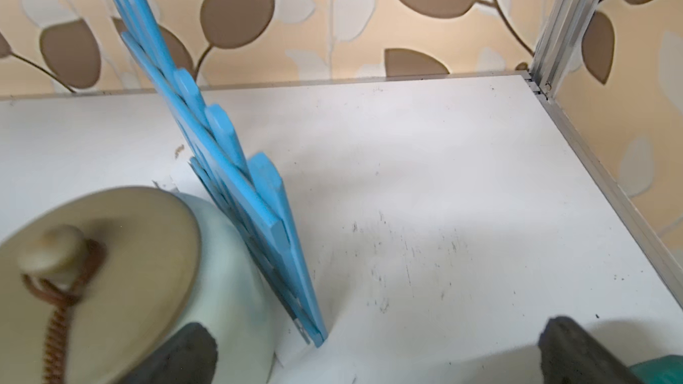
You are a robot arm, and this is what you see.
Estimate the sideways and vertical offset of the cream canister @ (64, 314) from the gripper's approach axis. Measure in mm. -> Left 123 mm and down 26 mm
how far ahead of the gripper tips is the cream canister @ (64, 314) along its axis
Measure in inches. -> 1.1 in
